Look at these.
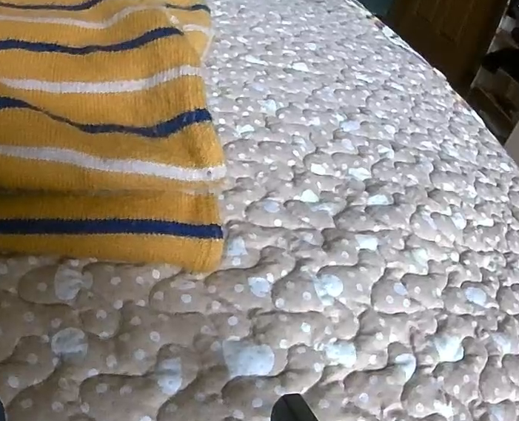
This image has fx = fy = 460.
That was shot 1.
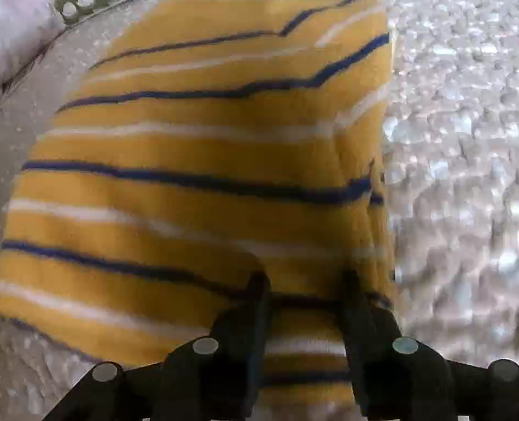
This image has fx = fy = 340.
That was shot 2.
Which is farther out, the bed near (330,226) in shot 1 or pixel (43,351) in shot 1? The bed near (330,226) in shot 1.
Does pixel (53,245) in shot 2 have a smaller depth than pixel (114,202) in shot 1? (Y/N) Y.
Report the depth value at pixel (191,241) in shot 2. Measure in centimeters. Roughly 11.4 cm.
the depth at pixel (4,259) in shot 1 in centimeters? Roughly 14.3 cm.
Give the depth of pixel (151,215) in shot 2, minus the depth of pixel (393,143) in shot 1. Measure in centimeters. -18.7 cm.
